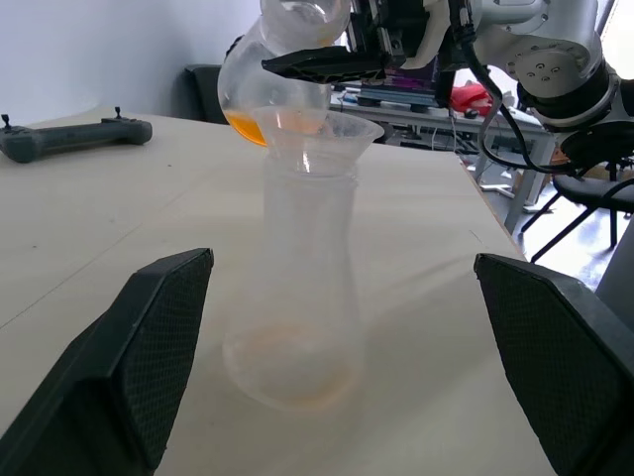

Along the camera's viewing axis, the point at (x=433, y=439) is 0.197 m out.
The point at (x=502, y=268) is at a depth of 0.088 m.
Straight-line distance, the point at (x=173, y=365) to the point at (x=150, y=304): 0.014 m.
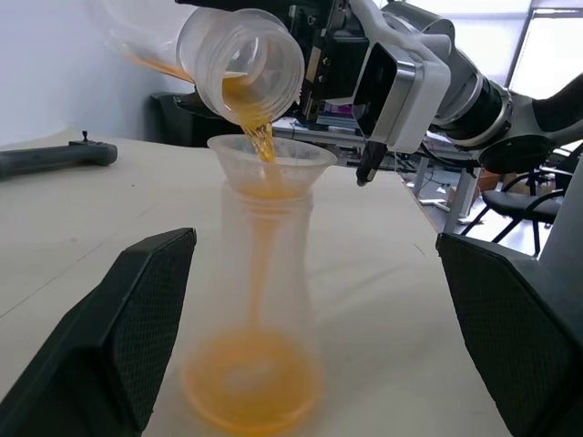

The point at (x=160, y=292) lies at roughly 0.074 m from the camera.
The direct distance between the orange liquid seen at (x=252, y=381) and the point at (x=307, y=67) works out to 0.183 m.
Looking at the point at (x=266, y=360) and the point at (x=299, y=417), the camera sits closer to the point at (x=299, y=417).
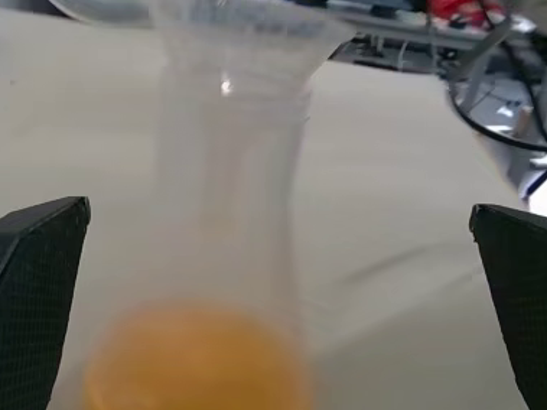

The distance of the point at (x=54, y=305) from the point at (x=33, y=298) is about 0.008 m.
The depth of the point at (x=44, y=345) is 0.076 m.
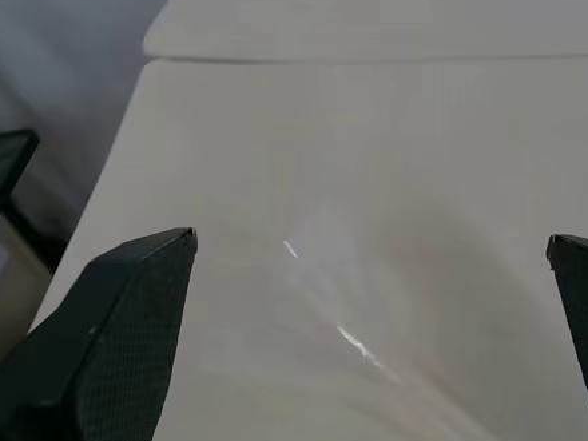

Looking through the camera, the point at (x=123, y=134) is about 0.239 m away.
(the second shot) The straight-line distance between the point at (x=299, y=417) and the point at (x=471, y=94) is 0.272 m.
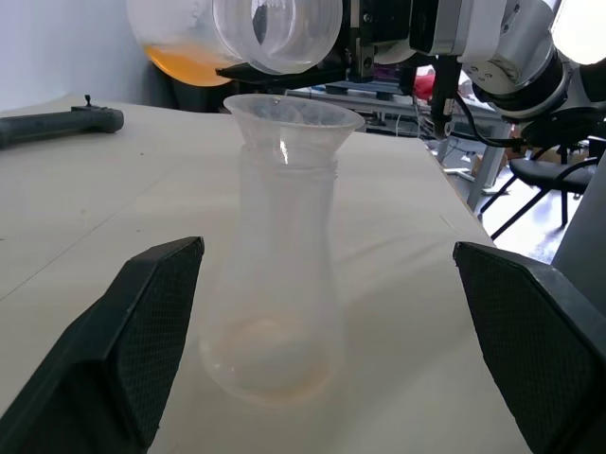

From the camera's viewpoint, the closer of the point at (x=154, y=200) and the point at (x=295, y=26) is the point at (x=295, y=26).
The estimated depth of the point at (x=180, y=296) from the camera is 0.083 m.
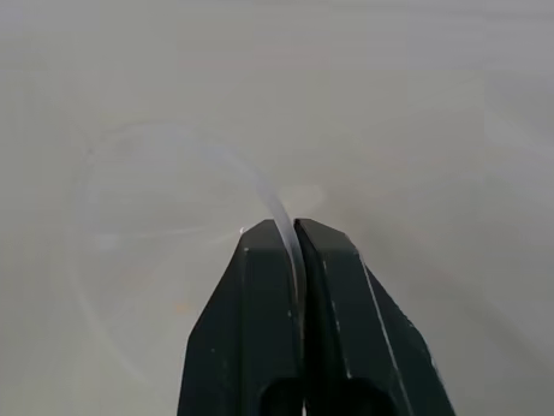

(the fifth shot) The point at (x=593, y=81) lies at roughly 0.310 m from the camera.
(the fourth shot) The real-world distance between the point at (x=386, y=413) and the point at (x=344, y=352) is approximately 0.020 m.
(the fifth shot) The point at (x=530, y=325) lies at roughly 0.069 m from the camera.
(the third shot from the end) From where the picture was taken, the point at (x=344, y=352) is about 0.147 m away.
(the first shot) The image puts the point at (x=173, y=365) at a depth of 0.073 m.
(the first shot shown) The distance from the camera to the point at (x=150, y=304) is 0.066 m.
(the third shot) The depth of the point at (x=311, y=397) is 0.231 m.
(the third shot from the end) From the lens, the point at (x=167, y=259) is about 0.089 m away.
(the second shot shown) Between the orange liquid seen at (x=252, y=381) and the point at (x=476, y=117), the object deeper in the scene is the point at (x=476, y=117).
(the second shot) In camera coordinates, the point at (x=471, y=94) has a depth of 0.290 m.
